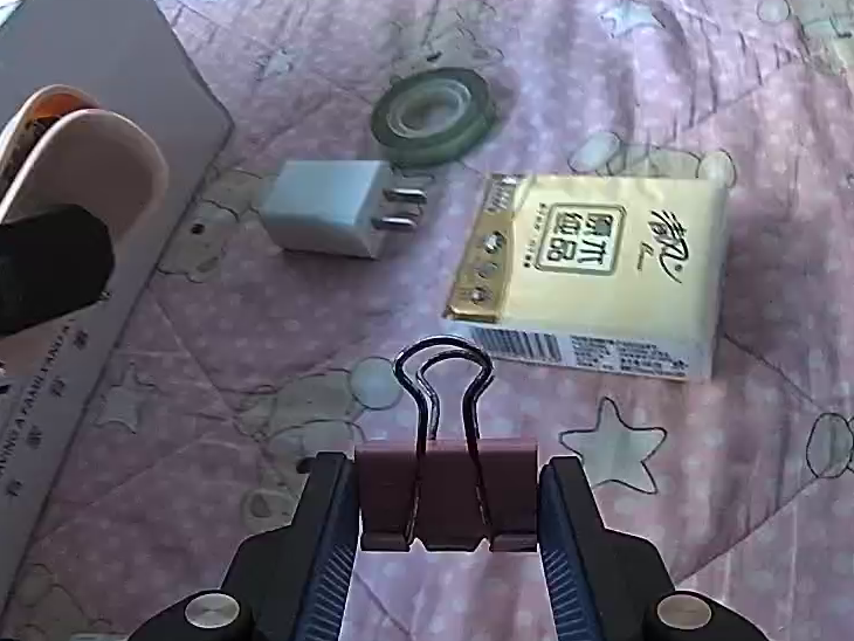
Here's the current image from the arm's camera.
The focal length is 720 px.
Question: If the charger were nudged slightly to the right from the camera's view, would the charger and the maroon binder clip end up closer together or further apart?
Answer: closer together

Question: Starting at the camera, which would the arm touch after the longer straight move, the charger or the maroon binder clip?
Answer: the charger

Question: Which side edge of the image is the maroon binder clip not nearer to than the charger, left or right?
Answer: left

